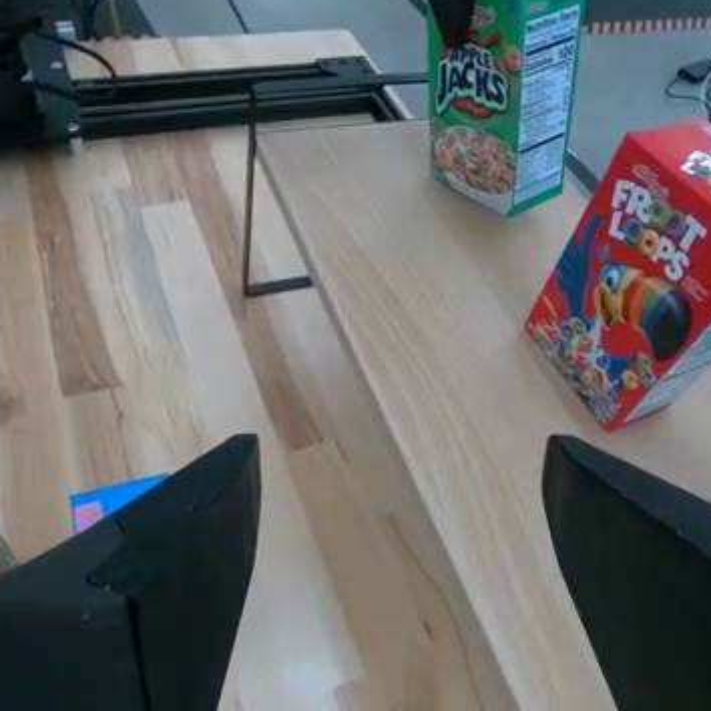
Along its own axes, the gripper should go toward the green box near (501, 77) by 2.7 in right and 2.8 in up.
In the wrist camera view, aligning the jaws with the red box near (701, 231) takes a move of 4.7 in right and 0.6 in up.
In the gripper's forward direction, the gap from the tips to the green box near (501, 77) measures 10.5 in.
Ignoring sideways offset, the red box near (701, 231) is ahead of the fingertips along the gripper's pointing direction by 5.5 in.
